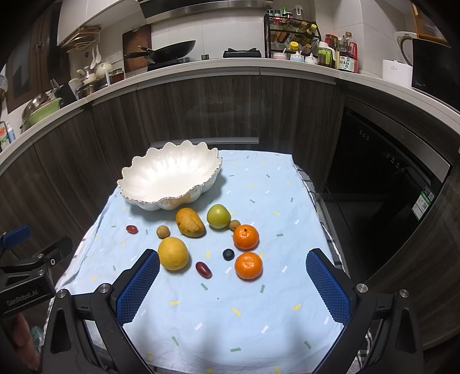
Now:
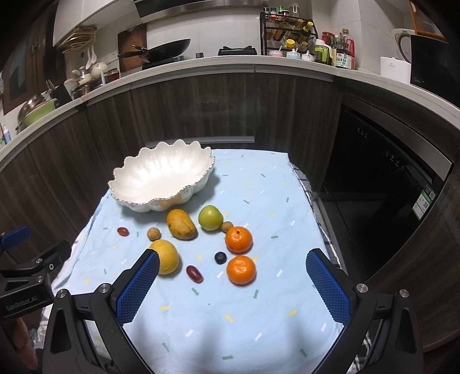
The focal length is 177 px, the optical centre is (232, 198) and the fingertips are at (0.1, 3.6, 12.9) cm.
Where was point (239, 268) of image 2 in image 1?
[246, 264]
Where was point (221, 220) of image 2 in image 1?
[229, 218]
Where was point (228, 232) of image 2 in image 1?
[236, 229]
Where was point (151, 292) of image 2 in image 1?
[158, 289]
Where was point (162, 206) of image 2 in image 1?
[171, 205]
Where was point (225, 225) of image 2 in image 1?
[233, 223]
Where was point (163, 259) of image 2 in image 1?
[174, 255]
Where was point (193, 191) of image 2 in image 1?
[201, 190]
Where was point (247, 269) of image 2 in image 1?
[255, 265]
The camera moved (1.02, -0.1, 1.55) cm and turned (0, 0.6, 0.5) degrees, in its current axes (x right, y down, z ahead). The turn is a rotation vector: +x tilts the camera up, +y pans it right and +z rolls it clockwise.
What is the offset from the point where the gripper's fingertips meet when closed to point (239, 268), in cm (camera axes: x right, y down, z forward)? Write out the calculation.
Same point in image 1: (246, 264)
Lens distortion: small
With the camera's turn undone = (246, 264) rotated by (0, -0.6, -0.5) degrees = (245, 264)
Parallax in x = 245 − 239 = 6 px, too small to triangulate
Depth by eye ≈ 24.4 cm
Right of the camera ≈ 0.9 cm
Down from the camera ≈ 10.2 cm
Offset = (right, down, depth) − fingertips = (0.9, 10.2, 24.4) − (0.1, 3.6, 12.9) = (0.8, 6.6, 11.5) cm
Between the fingers? no
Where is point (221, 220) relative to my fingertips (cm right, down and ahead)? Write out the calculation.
Same point in image 1: (229, 218)
Lens distortion: small
With the camera's turn undone = (229, 218) rotated by (0, -0.6, -0.5) degrees = (227, 218)
Parallax in x = 227 − 221 = 6 px, too small to triangulate
Depth by eye ≈ 32.9 cm
Right of the camera = (x − centre x) × depth ÷ focal length = (221 − 232) × 32.9 ÷ 177 = -2.0 cm
Down from the camera = (y − centre y) × depth ÷ focal length = (220 − 198) × 32.9 ÷ 177 = 4.1 cm
Offset = (right, down, depth) − fingertips = (-2.0, 4.1, 32.9) − (0.1, 3.6, 12.9) = (-2.1, 0.5, 20.0) cm
Between the fingers? no
